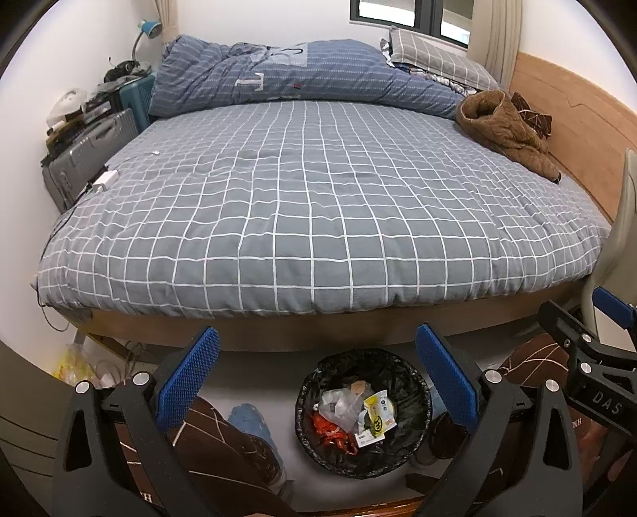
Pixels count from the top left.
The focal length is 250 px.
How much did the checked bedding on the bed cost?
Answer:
I can't tell what the bedding cost from the photo.
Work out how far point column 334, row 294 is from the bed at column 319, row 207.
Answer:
about 0.144 metres
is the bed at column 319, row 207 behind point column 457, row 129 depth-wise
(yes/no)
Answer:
no
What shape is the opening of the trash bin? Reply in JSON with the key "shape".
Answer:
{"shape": "round"}
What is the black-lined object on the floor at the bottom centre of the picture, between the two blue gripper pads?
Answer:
It is a trash bin lined with a black plastic bag.
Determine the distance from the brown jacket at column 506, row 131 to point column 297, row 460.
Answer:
about 1.269 metres
